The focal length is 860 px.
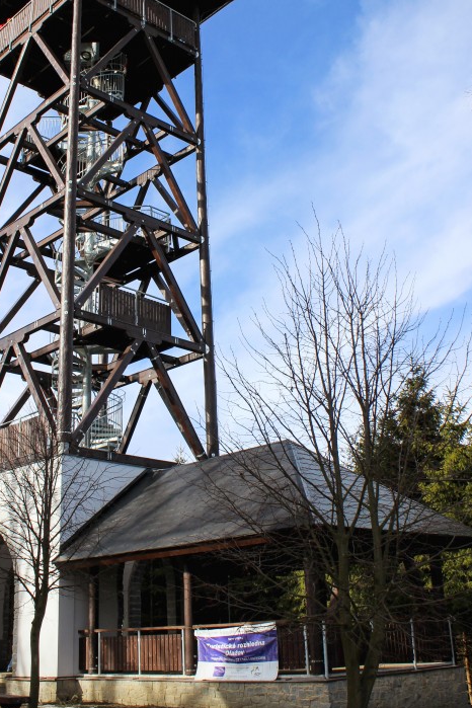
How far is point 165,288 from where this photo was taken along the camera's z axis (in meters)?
24.8

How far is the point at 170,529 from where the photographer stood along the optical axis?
16718 mm

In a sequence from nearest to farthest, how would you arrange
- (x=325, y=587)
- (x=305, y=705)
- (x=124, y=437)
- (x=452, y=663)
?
(x=325, y=587)
(x=305, y=705)
(x=452, y=663)
(x=124, y=437)

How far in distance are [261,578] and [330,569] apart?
45.4ft

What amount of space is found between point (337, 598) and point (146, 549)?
758cm

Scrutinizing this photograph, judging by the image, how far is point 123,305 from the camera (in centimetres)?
2239

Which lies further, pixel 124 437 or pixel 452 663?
pixel 124 437

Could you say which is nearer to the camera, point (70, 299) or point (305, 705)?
point (305, 705)

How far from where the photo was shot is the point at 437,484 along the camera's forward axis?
964 inches

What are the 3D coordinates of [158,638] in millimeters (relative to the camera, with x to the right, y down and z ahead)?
(-1540, 5610, 17363)

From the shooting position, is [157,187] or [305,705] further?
[157,187]

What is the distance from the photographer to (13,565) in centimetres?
1887

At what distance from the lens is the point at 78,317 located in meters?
20.8

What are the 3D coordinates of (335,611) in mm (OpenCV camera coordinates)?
(1066, 2747, 9432)

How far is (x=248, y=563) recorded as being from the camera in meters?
10.0

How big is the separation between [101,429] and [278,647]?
9.07m

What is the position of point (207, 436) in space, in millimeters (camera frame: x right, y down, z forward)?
(-743, 2082, 22075)

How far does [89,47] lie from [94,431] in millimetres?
11652

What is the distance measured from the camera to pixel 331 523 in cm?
1195

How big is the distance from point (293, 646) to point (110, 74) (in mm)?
17438

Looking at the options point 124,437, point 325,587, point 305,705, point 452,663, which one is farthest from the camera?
point 124,437

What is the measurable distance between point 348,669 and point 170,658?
27.3ft

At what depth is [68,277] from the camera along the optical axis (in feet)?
66.8
